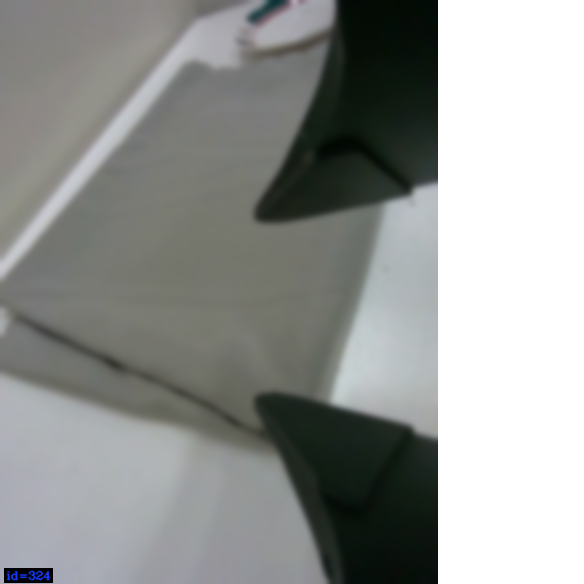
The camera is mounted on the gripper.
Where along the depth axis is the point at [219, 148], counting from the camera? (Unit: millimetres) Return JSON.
{"result_mm": 413}
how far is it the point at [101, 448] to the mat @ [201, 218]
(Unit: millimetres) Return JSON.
{"result_mm": 222}
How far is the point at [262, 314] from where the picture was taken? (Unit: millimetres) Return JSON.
{"result_mm": 268}
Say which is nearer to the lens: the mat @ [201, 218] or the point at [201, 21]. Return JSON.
{"result": "mat @ [201, 218]"}
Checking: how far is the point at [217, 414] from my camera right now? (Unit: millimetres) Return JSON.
{"result_mm": 231}
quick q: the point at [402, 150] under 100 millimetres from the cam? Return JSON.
{"result": true}
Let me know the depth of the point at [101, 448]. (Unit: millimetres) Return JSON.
{"result_mm": 266}
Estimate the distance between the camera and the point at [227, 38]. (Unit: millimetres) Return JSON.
{"result_mm": 633}
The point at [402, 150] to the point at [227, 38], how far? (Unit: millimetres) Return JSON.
{"result_mm": 696}
